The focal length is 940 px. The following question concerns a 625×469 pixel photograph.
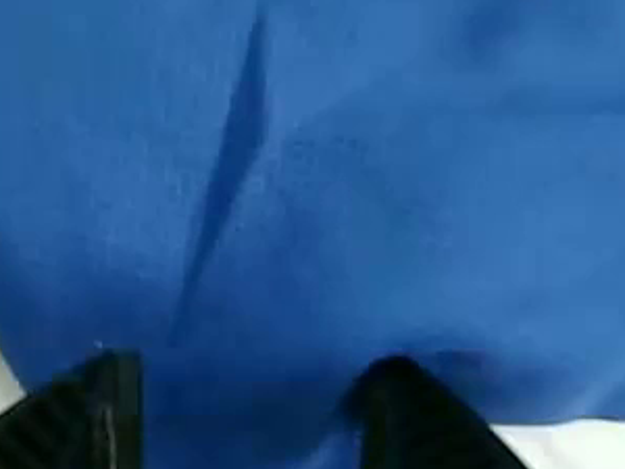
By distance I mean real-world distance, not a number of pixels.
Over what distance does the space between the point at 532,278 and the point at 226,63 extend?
56mm

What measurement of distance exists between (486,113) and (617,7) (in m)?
0.023

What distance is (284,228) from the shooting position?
0.470 feet

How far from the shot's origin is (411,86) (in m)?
0.142

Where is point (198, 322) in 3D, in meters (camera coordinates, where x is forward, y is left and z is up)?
(0.147, 0.018, -0.014)

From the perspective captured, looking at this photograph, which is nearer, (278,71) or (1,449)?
(1,449)

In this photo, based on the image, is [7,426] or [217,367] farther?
[217,367]

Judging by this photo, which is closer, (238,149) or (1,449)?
(1,449)

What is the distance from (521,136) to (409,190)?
0.060 feet

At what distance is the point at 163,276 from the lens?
14.6 centimetres

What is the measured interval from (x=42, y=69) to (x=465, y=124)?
0.207 feet

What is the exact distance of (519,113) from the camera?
144mm

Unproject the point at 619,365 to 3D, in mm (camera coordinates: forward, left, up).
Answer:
(156, -48, -21)

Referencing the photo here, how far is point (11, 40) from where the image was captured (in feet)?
0.442

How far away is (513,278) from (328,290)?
0.092ft

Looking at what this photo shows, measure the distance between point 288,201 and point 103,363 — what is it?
3.7 cm

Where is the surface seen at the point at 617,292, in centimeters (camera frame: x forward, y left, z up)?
(15.2, -4.6, -0.9)

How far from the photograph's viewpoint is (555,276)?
149 mm

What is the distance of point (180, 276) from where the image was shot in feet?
0.479

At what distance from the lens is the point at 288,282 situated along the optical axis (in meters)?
0.144

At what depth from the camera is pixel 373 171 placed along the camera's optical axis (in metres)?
0.143
